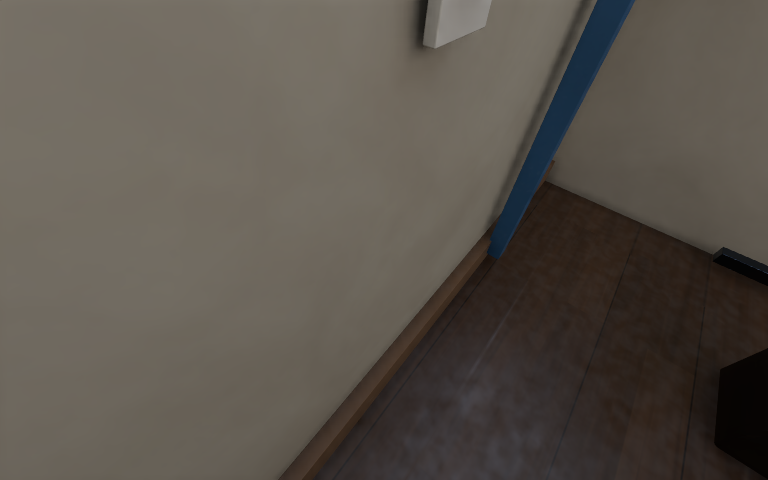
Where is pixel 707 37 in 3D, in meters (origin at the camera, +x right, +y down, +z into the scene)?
(1.055, -0.661, 1.057)

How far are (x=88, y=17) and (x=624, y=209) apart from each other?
185.9cm

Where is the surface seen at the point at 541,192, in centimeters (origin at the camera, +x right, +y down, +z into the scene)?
(78.3, -23.6, 161.1)

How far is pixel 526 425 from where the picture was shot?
910 millimetres

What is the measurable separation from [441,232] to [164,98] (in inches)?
24.46

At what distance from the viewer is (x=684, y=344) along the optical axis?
1104mm

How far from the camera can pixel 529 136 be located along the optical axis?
97.6 centimetres

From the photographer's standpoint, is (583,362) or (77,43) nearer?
(77,43)

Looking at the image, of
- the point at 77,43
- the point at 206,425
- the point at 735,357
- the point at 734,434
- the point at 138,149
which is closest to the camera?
the point at 77,43

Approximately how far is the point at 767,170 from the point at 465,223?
1175mm

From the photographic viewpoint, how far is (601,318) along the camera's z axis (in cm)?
115.3

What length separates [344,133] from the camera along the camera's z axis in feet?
0.971

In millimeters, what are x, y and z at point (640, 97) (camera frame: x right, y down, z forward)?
(989, -549, 1249)

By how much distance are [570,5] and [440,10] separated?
1.824ft

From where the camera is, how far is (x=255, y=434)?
1.587 ft

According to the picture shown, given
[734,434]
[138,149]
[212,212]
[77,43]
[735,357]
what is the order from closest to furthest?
[77,43]
[138,149]
[212,212]
[734,434]
[735,357]

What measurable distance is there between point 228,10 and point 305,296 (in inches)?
11.46

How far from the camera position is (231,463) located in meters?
0.468

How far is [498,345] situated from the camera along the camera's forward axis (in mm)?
1064

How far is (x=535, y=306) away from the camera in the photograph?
117.1 cm

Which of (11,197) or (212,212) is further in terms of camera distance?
(212,212)

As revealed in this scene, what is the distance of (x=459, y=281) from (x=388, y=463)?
55.6cm
